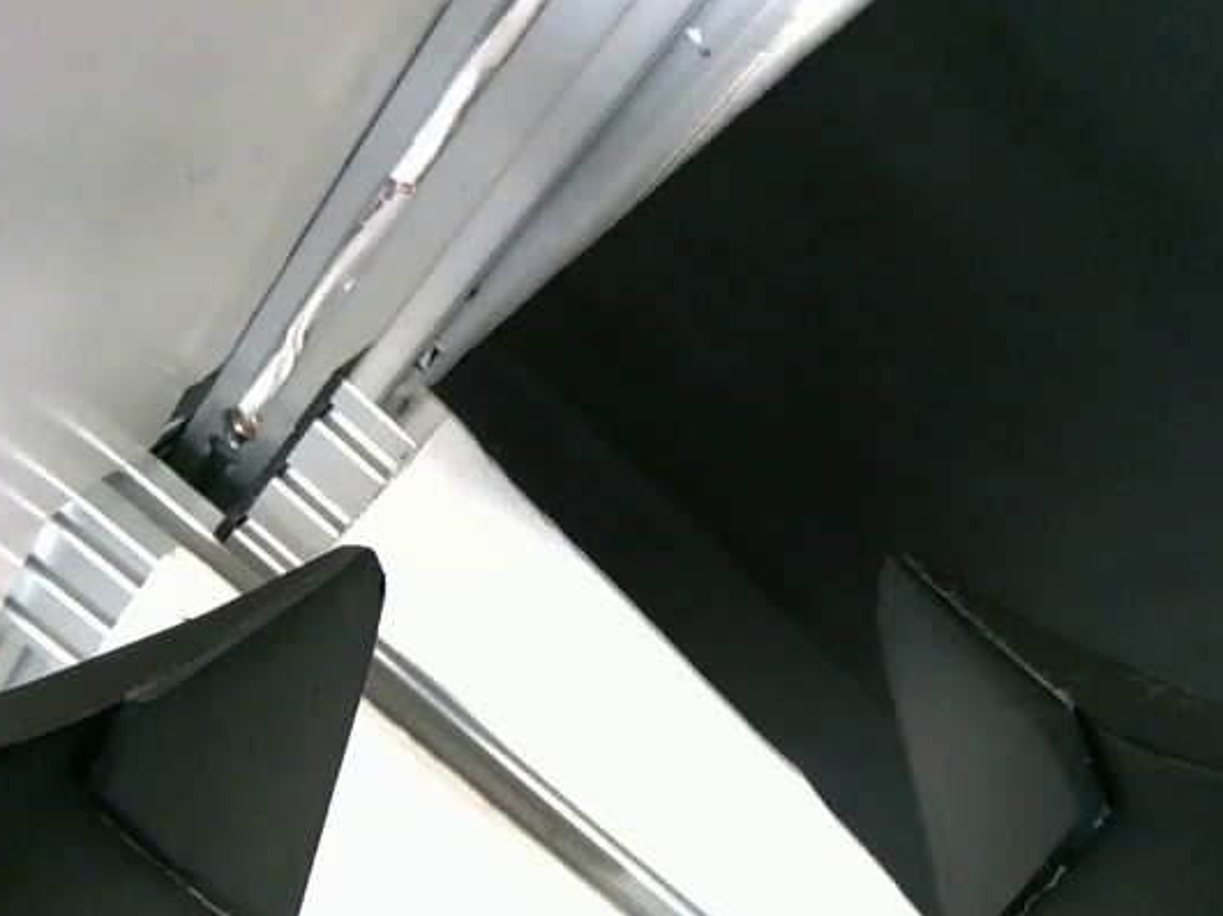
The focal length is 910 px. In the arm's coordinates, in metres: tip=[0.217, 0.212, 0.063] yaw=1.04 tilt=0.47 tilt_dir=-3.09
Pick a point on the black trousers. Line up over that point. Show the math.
Black trousers: at (1044, 298)
Going straight down, the gripper lands at: (703, 424)
Error right in the image ≈ 0.064 m
Error up in the image ≈ 0.035 m
Image right, in the arm's axes = (cos(yaw), sin(yaw)) = (cos(1.04), sin(1.04)) = (0.506, 0.862)
Image up, in the arm's axes = (-sin(yaw), cos(yaw)) = (-0.862, 0.506)
Move = error right * image right + error up * image up = 0.064 * (0.506, 0.862) + 0.035 * (-0.862, 0.506) = (0.002, 0.073) m
Target = tip + move = (0.217, 0.212) + (0.002, 0.073) = (0.219, 0.285) m
Length of the move = sqrt(0.002^2 + 0.073^2) = 0.073 m
Lined up already (within 0.02 m)? 0.073 >= 0.02, so no
